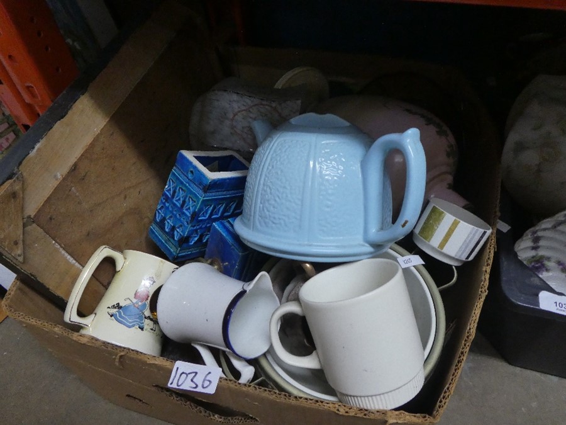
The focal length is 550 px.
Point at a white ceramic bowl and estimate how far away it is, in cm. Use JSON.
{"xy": [424, 323], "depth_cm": 54.7}
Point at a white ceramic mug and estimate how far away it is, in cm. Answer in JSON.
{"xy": [360, 334], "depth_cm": 46.3}
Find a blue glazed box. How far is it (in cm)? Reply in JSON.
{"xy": [198, 201], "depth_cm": 59.9}
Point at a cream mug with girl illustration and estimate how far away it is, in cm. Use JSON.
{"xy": [123, 300], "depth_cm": 58.4}
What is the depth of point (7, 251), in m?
0.543
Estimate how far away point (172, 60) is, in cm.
72.1
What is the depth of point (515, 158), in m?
0.618
